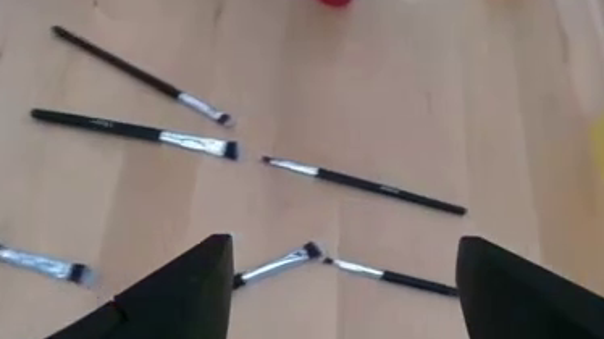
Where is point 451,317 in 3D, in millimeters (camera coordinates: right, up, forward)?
(92, -91, 322)

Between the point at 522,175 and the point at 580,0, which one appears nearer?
the point at 522,175

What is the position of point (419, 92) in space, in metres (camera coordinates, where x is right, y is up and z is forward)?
(0.088, 0.058, 0.394)

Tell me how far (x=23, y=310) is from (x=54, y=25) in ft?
0.653

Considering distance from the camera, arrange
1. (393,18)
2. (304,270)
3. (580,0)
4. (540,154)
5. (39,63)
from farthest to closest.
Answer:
(580,0) → (393,18) → (540,154) → (39,63) → (304,270)

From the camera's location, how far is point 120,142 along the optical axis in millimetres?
337

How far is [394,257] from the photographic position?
0.333 meters

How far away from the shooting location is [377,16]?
1.378 ft

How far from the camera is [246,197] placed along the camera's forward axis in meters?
0.335

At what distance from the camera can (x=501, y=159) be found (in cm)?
38.0

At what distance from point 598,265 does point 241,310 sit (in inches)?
9.52

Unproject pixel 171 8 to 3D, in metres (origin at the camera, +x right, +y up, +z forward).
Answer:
(-0.097, 0.120, 0.390)

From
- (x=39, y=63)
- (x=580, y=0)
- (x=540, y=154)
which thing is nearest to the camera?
(x=39, y=63)

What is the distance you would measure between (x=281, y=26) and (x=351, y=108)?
3.38 inches

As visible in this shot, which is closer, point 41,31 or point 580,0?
point 41,31

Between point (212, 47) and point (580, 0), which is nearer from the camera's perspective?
point (212, 47)

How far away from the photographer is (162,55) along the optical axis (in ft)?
1.218

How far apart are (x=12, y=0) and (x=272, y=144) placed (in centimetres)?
21.4

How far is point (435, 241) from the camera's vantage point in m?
0.343

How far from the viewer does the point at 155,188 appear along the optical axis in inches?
12.91

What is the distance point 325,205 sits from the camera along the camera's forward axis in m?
0.341

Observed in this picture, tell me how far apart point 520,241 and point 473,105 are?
0.107 m

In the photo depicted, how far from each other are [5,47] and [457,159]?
0.322m
